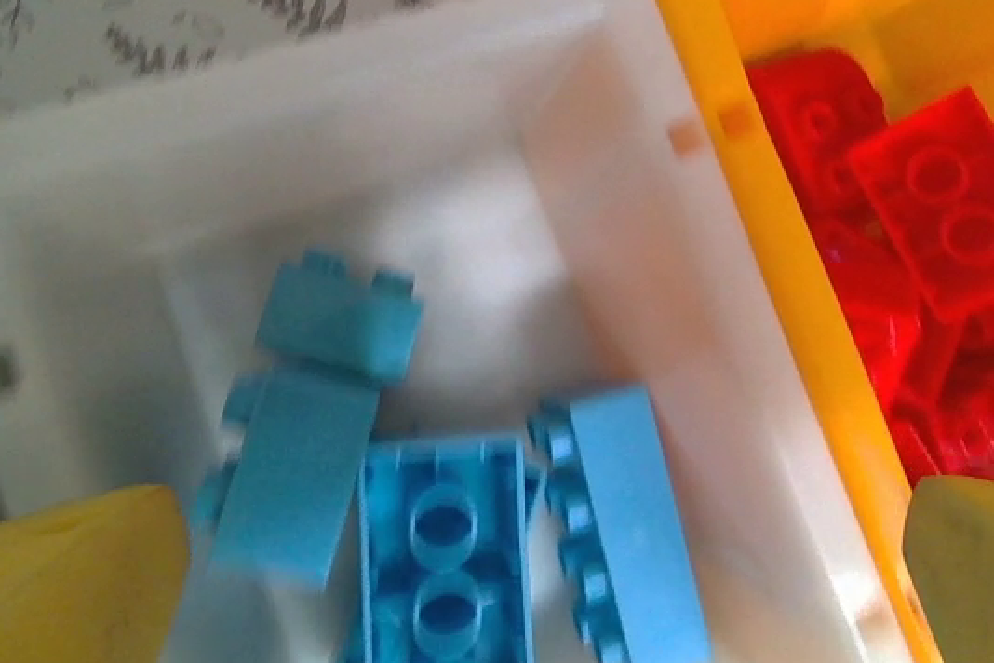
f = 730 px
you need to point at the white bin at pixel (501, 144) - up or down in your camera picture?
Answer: up
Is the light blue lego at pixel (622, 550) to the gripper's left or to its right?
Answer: right
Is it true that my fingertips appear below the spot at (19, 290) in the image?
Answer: yes
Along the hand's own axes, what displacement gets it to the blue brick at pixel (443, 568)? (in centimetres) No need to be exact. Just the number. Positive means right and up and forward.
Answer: -2, -4, 3
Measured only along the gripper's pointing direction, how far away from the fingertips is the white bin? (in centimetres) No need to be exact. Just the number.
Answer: 12
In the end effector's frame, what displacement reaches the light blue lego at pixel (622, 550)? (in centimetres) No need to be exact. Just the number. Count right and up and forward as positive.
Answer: 2, -6, 5
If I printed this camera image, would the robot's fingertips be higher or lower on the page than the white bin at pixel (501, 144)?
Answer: lower
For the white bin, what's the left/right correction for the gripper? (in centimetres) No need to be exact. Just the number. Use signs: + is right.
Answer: -1
